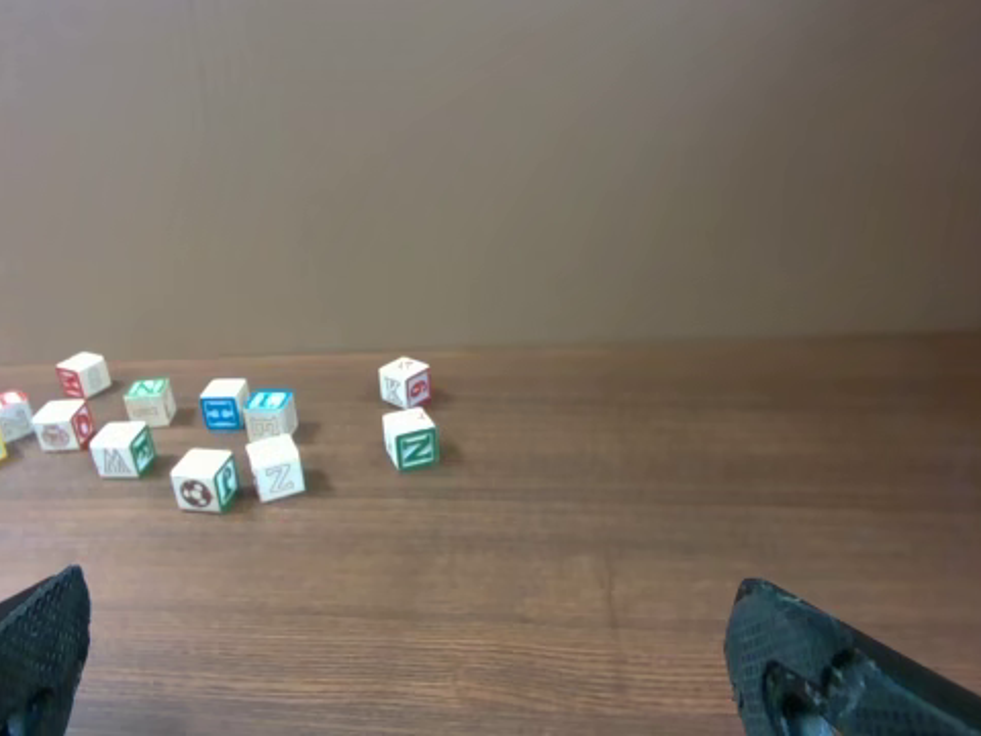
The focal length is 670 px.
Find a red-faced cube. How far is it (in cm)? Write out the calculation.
Position in the image: (403, 377)
Opposite edges: (380, 386), (431, 380)
Span in pixels = √((431 - 380)² + (386 - 380)²) = 51 px
Real span ≈ 4.1 cm
Depth = focal length · real span / span in pixels = 670 · 4.1 / 51 = 53.9 cm
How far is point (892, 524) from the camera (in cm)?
36.9
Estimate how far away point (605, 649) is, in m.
0.310
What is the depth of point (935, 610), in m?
0.313
